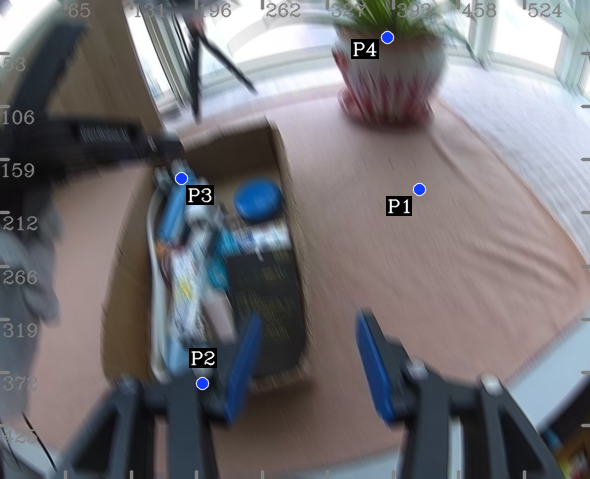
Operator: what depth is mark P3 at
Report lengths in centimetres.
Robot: 27.7 cm
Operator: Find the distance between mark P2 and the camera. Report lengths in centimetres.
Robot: 6.8 cm
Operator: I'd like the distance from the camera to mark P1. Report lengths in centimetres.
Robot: 26.9 cm
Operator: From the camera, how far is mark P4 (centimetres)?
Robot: 21.9 cm
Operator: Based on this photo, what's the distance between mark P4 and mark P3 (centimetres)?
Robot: 29.4 cm
